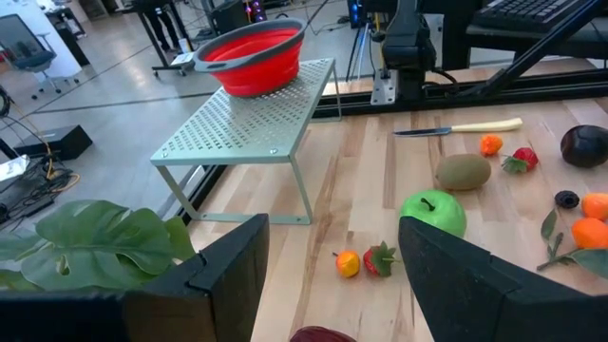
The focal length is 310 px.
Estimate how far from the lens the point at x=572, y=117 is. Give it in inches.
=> about 20.2 inches
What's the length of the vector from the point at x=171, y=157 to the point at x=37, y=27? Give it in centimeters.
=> about 538.3 centimeters
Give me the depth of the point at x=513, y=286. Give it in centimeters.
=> about 5.9 centimeters
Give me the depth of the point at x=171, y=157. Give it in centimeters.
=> about 42.7 centimeters
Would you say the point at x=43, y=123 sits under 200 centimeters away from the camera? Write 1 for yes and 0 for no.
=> 0
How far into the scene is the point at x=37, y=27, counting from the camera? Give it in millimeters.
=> about 4093 millimeters
